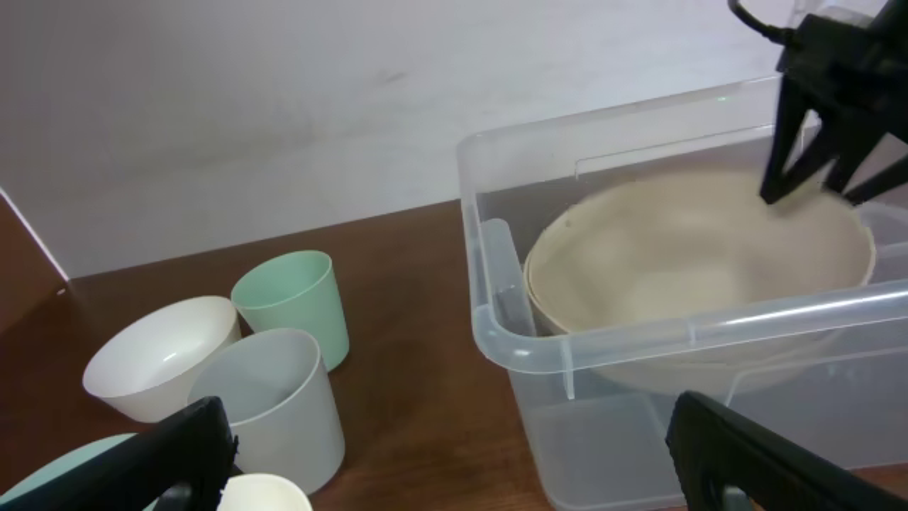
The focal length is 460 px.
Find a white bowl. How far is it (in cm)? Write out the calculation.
Location: (144, 369)
Opposite edges: (117, 408), (207, 297)
Size in pixels = sqrt((207 - 117)^2 + (408 - 297)^2) = 143 px
Real size: about 11.6 cm
Depth = focal length * real size / size in pixels = 460 * 11.6 / 143 = 37.3 cm
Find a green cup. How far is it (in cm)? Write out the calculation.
Location: (307, 307)
Opposite edges: (250, 325), (340, 304)
Size in pixels = sqrt((340 - 250)^2 + (325 - 304)^2) = 92 px
Real size: about 6.6 cm
Depth = focal length * real size / size in pixels = 460 * 6.6 / 92 = 33.0 cm
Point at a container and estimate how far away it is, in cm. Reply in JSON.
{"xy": [827, 395], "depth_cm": 19.2}
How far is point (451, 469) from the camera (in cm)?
27.7
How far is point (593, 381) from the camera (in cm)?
17.4
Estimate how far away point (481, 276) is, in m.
0.192
